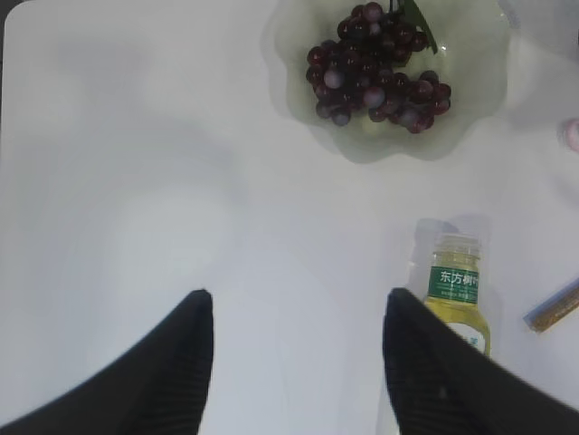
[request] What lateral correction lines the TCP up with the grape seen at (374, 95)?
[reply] Probably 6.9 cm to the right.
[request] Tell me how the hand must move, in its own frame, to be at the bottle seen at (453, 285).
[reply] It's 13.6 cm to the right, 13.1 cm down and 23.1 cm forward.
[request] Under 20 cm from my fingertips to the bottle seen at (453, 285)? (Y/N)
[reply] N
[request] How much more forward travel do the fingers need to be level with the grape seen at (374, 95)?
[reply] Estimated 28.8 cm.
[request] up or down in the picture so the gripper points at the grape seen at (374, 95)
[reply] I'd say up.
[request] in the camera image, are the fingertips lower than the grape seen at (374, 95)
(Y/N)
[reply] Y.
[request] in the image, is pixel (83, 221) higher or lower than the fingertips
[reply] Pixel (83, 221) is higher in the image.
